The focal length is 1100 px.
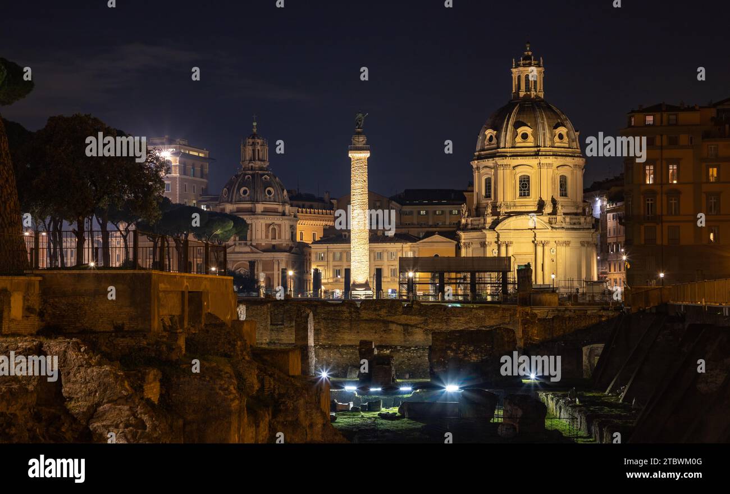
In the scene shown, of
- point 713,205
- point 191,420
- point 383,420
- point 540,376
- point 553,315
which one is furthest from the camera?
point 713,205

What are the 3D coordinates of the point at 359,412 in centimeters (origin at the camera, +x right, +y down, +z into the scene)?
(-22, 614, 4075)

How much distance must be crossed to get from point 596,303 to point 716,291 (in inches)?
1072

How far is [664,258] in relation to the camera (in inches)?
2844

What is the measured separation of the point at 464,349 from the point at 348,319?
7826mm

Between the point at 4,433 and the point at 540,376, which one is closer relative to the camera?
the point at 4,433

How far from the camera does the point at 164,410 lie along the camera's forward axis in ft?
64.4

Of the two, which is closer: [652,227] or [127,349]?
[127,349]

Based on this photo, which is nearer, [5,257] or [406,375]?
[5,257]

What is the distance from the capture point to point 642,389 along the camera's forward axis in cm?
3684

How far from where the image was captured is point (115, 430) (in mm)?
18062

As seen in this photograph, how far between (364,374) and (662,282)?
27.1 metres

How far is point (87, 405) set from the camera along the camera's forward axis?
18.4m

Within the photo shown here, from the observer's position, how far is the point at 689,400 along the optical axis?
1083 inches

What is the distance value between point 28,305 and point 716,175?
2291 inches

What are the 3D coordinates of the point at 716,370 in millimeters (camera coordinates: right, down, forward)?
(8751, 3073, 27344)

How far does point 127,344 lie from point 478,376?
1203 inches

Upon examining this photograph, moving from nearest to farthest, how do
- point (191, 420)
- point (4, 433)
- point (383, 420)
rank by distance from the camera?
1. point (4, 433)
2. point (191, 420)
3. point (383, 420)

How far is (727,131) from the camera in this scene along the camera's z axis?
7094 centimetres

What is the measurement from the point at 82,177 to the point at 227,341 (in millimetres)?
11476

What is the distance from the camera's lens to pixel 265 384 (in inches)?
970

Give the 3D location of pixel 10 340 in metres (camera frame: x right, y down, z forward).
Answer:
(-6.01, 1.59, 18.67)

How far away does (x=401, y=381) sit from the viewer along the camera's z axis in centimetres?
5278
